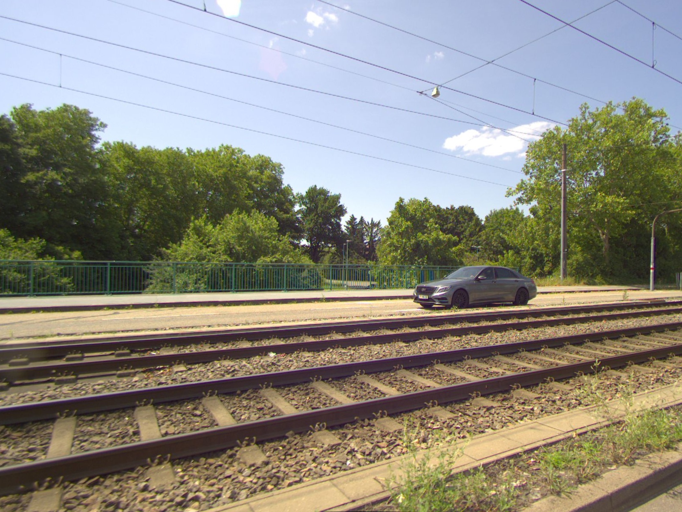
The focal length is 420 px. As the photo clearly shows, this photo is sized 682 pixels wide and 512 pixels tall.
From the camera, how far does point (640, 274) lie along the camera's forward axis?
37651mm

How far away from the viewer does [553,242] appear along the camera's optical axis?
34582mm

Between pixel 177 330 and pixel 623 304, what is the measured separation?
48.4 feet

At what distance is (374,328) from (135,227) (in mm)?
56983

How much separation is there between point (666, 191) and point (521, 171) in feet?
56.4

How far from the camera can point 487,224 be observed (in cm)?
7318

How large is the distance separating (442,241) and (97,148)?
1701 inches

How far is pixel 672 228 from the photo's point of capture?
138 feet

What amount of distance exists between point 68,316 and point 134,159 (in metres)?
52.1

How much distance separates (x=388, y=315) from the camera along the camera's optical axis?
10.5 meters

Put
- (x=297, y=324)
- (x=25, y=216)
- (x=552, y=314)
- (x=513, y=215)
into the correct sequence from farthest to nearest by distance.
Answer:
1. (x=513, y=215)
2. (x=25, y=216)
3. (x=552, y=314)
4. (x=297, y=324)

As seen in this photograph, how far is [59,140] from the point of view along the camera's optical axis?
48209 mm

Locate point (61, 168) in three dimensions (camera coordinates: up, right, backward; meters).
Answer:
(8.25, -27.45, -43.50)

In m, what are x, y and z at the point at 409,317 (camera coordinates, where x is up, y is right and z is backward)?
(-1.44, 1.70, -10.19)

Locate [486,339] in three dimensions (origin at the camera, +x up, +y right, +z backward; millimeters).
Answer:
(-1525, 2788, -7817)

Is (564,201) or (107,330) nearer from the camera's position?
(107,330)

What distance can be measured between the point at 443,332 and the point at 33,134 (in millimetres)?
49234

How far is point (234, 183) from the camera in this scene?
6986 centimetres

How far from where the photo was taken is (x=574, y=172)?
3385cm

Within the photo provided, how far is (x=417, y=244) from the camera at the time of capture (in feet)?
88.5

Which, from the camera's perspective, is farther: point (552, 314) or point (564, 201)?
point (564, 201)

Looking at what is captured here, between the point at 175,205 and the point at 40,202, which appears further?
the point at 175,205

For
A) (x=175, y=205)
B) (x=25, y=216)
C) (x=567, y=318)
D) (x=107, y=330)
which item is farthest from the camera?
(x=175, y=205)
